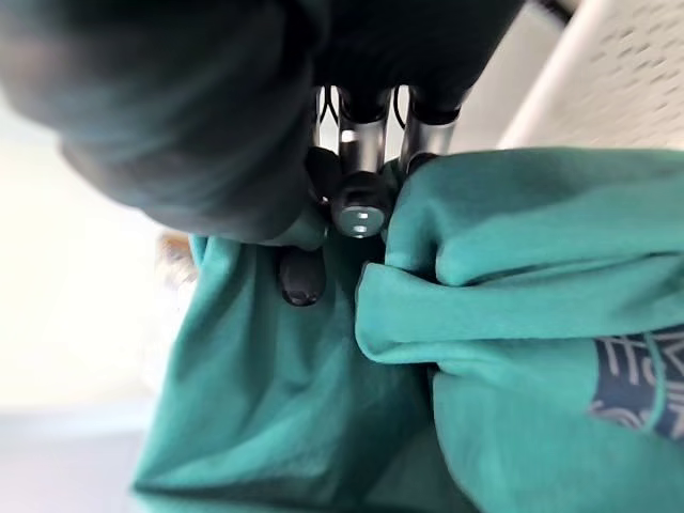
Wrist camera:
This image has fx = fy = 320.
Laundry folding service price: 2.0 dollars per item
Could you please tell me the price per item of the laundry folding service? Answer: The laundry folding service costs 2.0 dollars per item.
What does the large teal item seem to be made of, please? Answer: Soft woven fabric
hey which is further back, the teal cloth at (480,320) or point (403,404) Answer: Between the teal cloth at (480,320) and point (403,404), the greater distance from the camera belongs to point (403,404).
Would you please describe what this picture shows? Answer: A dark robotic hand with metallic finger segments is at a folded piece of teal fabric with a dark patterned patch, against a bright, pale background.
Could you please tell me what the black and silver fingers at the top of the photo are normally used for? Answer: Gripping and holding objects
